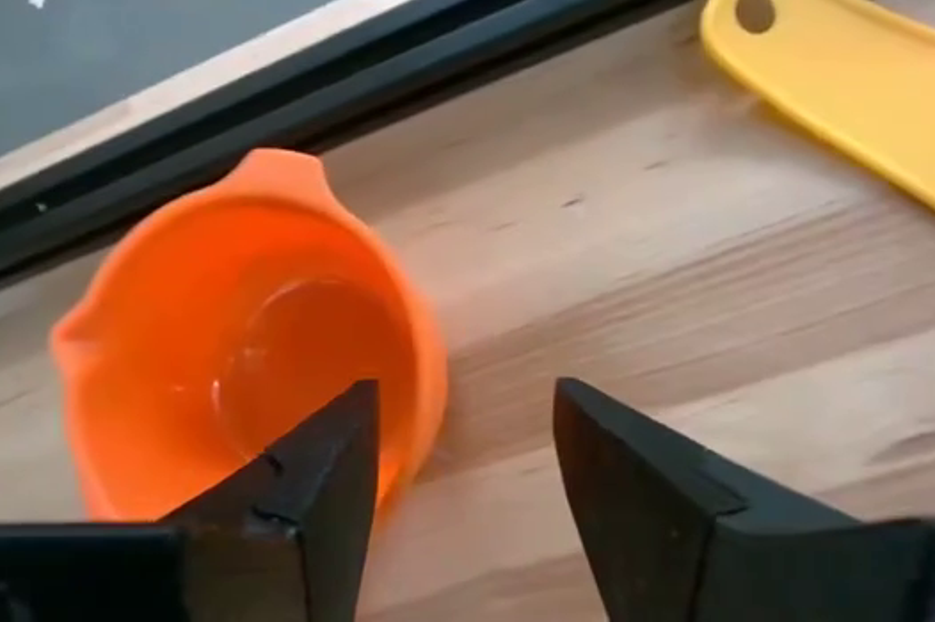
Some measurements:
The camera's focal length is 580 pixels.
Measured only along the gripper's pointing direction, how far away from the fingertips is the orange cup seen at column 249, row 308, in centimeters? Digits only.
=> 5.6
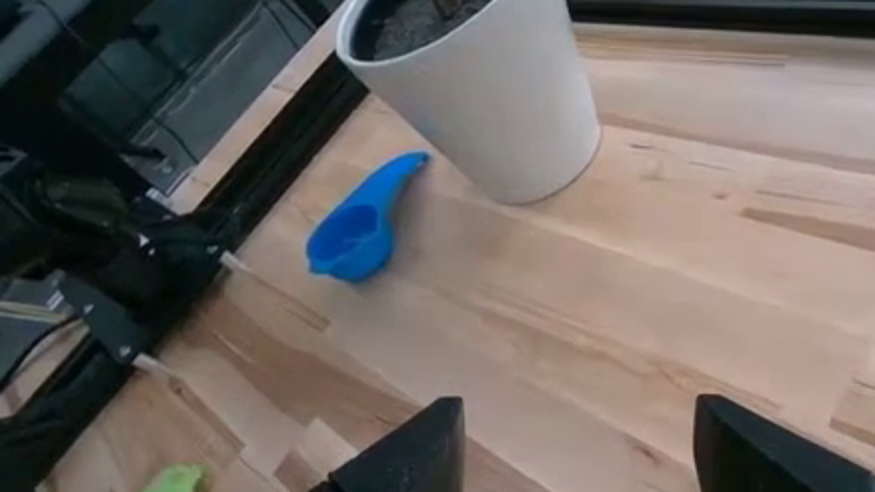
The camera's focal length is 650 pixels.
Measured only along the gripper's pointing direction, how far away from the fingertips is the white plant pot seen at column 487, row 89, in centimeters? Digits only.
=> 26.9
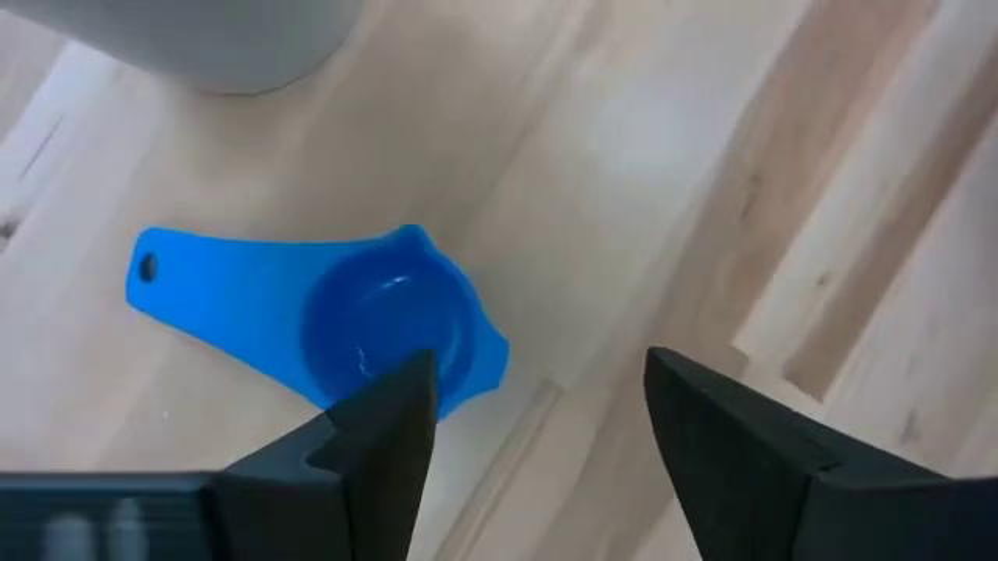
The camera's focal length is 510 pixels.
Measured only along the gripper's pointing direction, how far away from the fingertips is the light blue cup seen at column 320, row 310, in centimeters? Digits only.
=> 5.1
